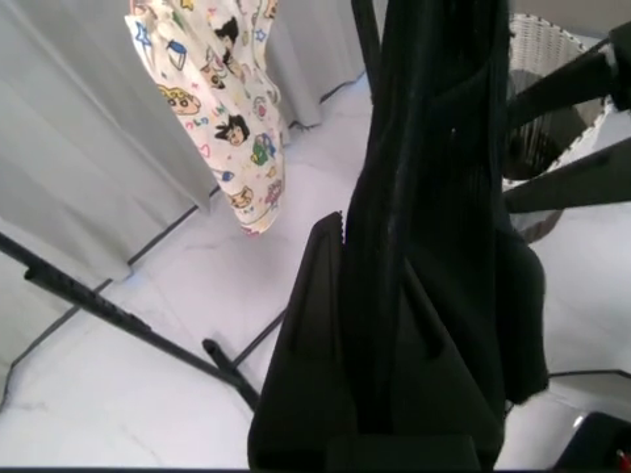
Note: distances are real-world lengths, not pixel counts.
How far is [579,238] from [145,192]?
4.368ft

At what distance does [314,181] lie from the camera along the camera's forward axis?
61.03 inches

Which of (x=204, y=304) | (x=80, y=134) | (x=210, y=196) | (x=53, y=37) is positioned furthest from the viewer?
(x=210, y=196)

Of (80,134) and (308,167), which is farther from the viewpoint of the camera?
(308,167)

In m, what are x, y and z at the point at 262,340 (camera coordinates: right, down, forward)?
(-0.159, 0.313, 1.271)

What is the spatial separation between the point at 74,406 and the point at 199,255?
1.996 feet

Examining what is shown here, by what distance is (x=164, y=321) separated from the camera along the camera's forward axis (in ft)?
4.62

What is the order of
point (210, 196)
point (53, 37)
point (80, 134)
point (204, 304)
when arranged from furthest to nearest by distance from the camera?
1. point (210, 196)
2. point (204, 304)
3. point (80, 134)
4. point (53, 37)

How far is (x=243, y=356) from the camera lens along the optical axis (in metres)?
1.26

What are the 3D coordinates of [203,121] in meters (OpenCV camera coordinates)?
(-0.154, -0.157, 0.584)

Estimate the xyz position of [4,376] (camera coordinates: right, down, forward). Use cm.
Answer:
(-101.0, 45.5, 136.1)

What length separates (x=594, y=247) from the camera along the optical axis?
1.14 metres

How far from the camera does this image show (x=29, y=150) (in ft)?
3.69

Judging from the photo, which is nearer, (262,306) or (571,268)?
(571,268)

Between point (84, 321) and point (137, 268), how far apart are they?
0.25 m

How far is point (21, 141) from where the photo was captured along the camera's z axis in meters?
1.09

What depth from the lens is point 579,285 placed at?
1094mm

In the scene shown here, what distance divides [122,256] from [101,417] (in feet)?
1.73

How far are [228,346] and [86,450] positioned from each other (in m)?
0.50

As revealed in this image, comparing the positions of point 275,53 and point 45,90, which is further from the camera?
point 275,53

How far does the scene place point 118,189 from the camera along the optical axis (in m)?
1.37

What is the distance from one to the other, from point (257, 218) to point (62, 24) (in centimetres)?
75.0

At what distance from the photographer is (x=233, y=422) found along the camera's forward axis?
1165 millimetres
